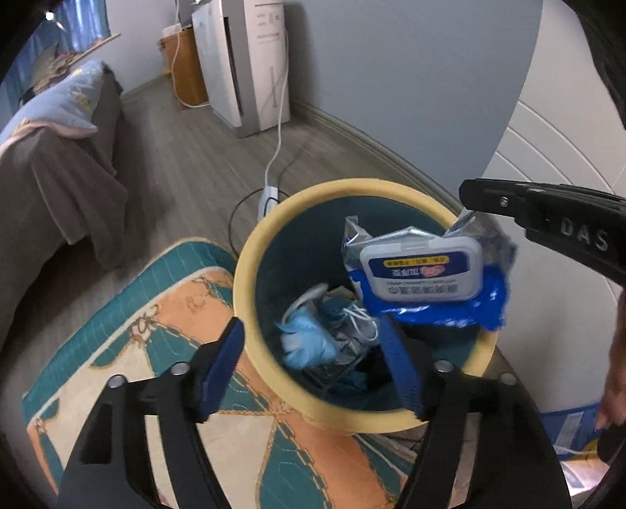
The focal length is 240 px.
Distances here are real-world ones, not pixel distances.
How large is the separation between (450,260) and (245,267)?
0.167m

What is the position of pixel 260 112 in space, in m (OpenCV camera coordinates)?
(-0.195, -0.542, 0.760)

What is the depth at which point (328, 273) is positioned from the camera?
0.386 m

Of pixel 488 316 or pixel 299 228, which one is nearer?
pixel 488 316

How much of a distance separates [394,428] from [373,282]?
0.385ft

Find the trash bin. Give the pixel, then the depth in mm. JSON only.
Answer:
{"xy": [250, 251], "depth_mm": 218}

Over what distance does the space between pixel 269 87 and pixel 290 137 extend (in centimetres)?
21.3

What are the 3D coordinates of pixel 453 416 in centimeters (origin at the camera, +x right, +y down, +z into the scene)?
(3.8, 4.3, 4.7)

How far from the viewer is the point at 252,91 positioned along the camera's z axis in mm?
670

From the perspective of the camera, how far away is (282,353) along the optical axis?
197mm

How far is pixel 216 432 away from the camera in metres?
0.155

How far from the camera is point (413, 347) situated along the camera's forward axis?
83 mm

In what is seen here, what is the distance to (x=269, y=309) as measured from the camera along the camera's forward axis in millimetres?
228

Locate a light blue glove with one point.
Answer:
[309,341]

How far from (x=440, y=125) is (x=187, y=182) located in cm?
74.2

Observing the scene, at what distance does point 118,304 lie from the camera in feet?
0.670

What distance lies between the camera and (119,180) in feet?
2.368

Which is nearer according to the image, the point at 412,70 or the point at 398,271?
the point at 398,271

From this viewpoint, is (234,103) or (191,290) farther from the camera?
(234,103)
